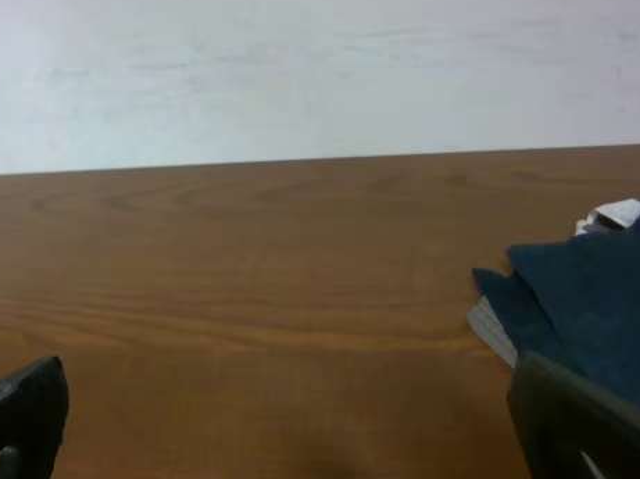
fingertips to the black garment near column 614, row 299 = 291 mm
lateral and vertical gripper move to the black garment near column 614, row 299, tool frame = 213 mm right, then 92 mm down
